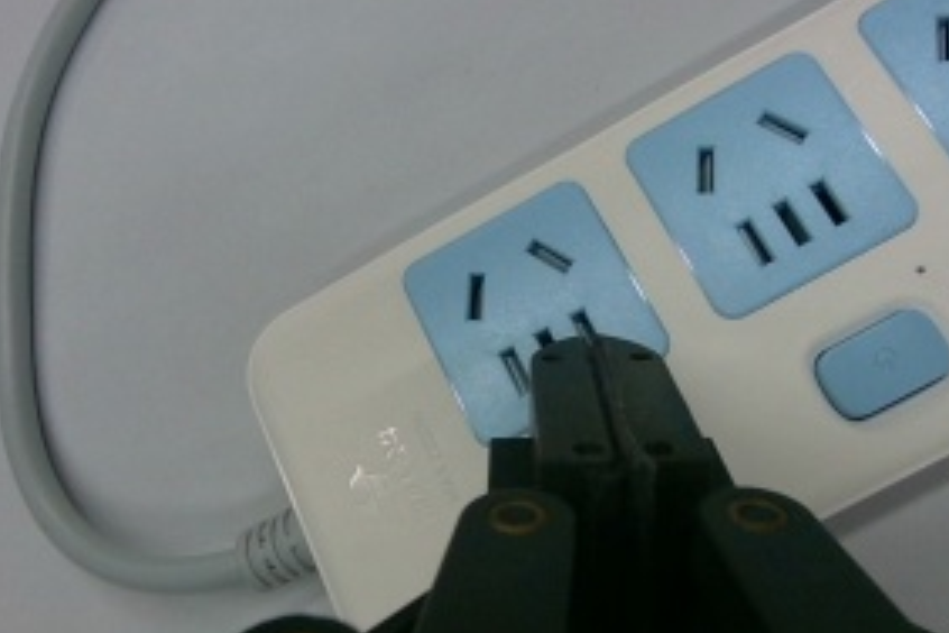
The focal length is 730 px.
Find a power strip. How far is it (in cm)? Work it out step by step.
Location: (900, 227)
Edge pixels: (683, 90), (883, 486)
Apparent span = sqrt((883 - 683)^2 + (486 - 90)^2) = 444 px
Actual span ≈ 7.0 cm
Depth = focal length * actual span / apparent span = 730 * 7.0 / 444 = 11.5 cm
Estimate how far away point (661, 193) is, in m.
0.118
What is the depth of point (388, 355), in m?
0.122
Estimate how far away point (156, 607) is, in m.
0.153
